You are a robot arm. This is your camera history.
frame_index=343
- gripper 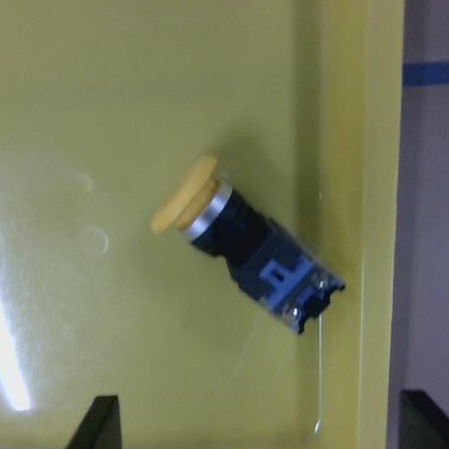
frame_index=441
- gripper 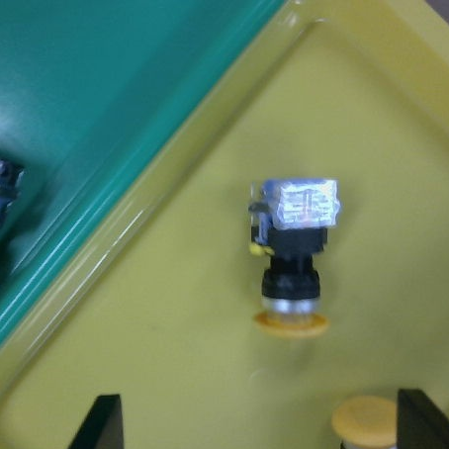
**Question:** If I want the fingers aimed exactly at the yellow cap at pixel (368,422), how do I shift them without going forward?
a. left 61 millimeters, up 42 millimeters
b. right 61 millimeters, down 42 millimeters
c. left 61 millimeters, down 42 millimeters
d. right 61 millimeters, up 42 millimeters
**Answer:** b

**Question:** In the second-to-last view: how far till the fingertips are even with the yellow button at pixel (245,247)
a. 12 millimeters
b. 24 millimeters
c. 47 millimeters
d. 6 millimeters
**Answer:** b

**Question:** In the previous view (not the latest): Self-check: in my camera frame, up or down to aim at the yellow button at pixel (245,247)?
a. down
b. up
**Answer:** b

